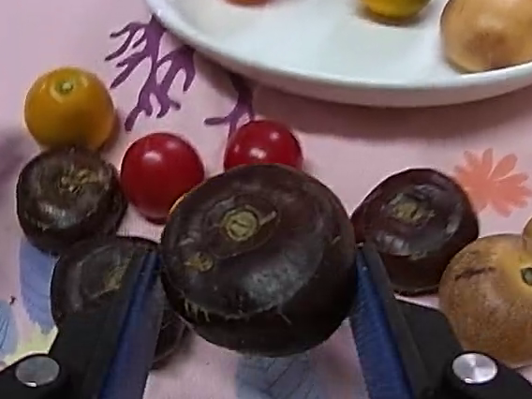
<question>Scanning the photo from its left edge to its right, does the centre come after or before the yellow-orange fruit @ [67, 109]?</question>
<answer>after</answer>
<question>Would the yellow-orange fruit @ [67, 109] have to shift left in the image to move horizontally toward the dark purple round fruit @ [259, 258]?</question>
<answer>no</answer>
